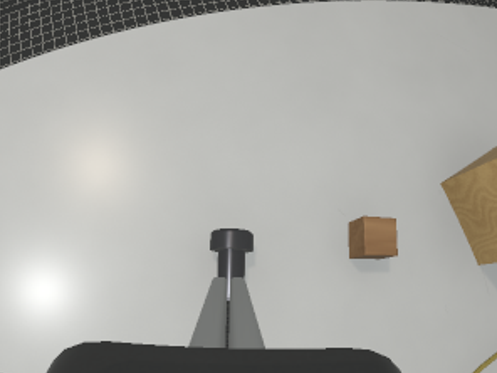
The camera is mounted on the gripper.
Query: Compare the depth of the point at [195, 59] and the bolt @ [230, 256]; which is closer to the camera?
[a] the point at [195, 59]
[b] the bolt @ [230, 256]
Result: b
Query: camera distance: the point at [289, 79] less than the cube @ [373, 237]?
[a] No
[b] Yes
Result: a
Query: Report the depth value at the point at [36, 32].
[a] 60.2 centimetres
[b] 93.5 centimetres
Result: b
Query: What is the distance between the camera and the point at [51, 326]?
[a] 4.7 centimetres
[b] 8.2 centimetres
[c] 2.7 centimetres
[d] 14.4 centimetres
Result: d
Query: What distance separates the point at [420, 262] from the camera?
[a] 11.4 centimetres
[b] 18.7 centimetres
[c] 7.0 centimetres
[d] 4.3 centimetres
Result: b
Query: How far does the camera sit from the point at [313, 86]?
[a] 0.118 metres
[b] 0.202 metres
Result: b
